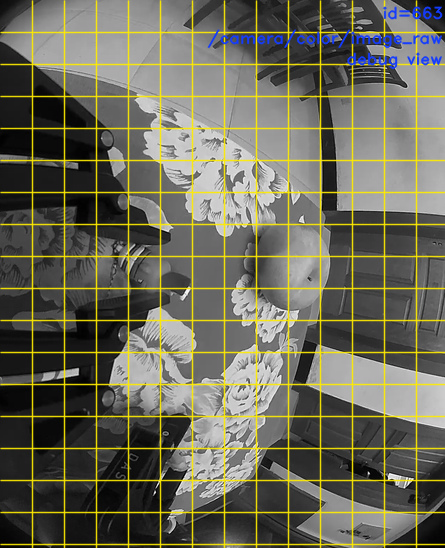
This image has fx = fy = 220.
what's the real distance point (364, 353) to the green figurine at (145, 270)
1511 mm.

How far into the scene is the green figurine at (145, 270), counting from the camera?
116 mm.

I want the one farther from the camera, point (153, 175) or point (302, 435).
Point (302, 435).

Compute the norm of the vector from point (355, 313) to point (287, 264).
1593 mm.

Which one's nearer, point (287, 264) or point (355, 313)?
Point (287, 264).

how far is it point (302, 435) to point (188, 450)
2291 mm.

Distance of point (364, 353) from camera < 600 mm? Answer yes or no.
No.

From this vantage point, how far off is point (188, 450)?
176 mm.

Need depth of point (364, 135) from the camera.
1152 mm.

